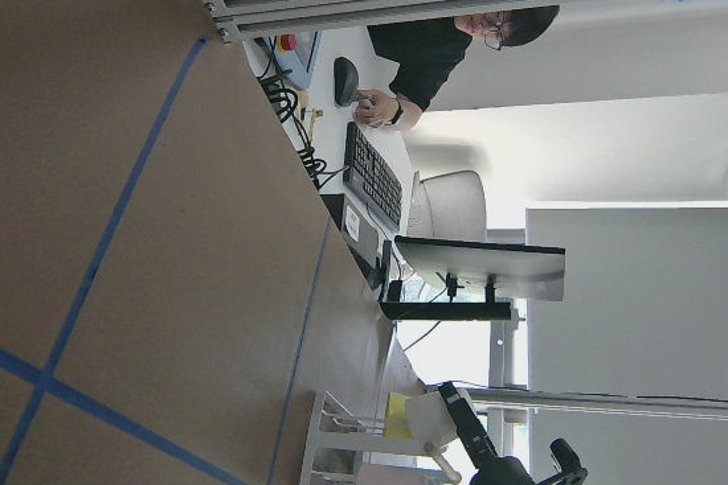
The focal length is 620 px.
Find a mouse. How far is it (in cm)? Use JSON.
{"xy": [344, 69], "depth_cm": 128.3}
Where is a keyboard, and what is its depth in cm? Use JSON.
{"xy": [371, 179], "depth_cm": 145.1}
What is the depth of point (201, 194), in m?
0.606
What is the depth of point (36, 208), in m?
0.411
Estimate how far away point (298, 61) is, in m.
1.027
